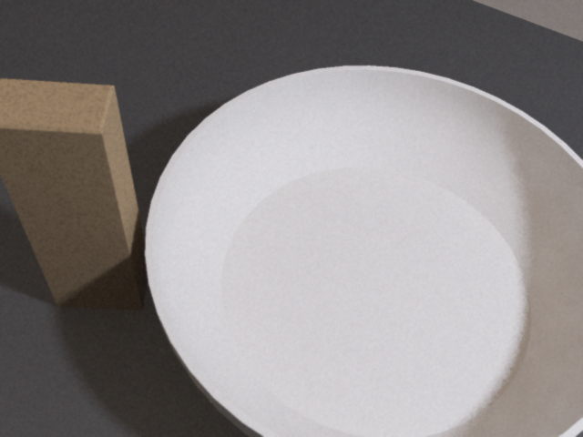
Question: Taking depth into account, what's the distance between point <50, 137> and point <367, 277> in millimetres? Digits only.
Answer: 137

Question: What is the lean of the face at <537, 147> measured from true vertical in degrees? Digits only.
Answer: 8

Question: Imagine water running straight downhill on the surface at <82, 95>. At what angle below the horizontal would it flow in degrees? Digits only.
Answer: 0

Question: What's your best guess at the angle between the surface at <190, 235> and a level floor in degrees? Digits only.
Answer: 50

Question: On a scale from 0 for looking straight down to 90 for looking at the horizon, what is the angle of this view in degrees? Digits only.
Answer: 37

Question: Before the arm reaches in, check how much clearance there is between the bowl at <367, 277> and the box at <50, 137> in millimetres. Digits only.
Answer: 5

